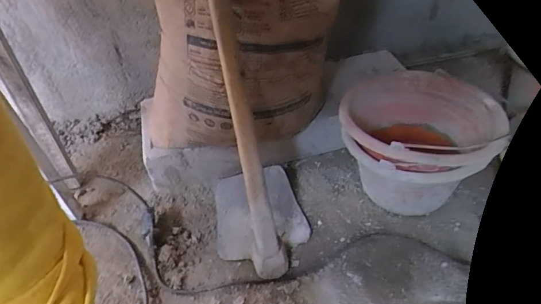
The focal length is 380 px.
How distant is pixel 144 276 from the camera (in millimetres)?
657

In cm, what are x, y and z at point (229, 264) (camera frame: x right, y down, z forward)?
(-7.1, 19.4, 66.2)

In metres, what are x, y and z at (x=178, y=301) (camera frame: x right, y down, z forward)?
(-0.149, 0.242, 0.622)

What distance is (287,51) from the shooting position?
549mm

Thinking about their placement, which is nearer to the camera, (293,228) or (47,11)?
(293,228)

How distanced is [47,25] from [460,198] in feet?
2.97

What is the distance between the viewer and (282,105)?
2.077 feet

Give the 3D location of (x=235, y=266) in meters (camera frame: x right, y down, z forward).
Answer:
(-0.060, 0.196, 0.659)

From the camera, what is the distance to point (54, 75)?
0.89m

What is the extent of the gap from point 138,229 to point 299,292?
329mm

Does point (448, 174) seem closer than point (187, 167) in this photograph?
Yes

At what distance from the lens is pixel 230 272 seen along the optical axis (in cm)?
65.1

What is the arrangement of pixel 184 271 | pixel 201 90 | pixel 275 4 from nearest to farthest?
pixel 275 4 < pixel 201 90 < pixel 184 271

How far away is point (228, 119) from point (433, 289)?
42.4 cm

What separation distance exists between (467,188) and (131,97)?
79.3 cm

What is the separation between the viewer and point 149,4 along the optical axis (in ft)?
2.74

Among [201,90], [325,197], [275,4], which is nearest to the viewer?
[275,4]

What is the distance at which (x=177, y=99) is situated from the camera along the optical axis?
2.111 ft

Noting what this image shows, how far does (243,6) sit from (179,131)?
264mm

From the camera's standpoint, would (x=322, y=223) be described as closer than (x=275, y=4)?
No

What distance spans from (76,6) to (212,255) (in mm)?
584

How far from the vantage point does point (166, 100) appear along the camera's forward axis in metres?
0.67

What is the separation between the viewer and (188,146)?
0.72 metres
